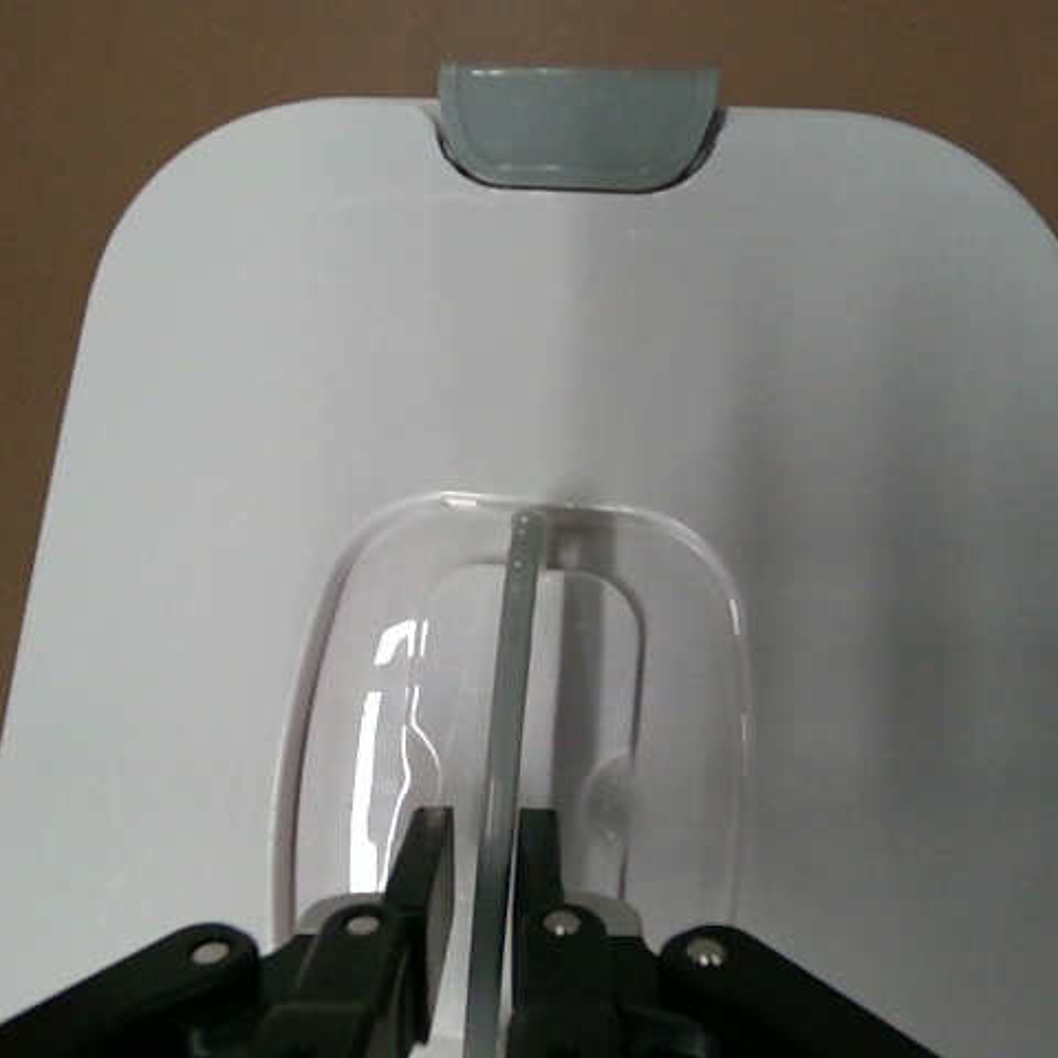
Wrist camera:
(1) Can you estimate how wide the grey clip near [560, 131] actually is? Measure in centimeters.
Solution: 3.2
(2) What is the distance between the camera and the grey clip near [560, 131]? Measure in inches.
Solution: 9.4
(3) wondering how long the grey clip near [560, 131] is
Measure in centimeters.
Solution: 7.5
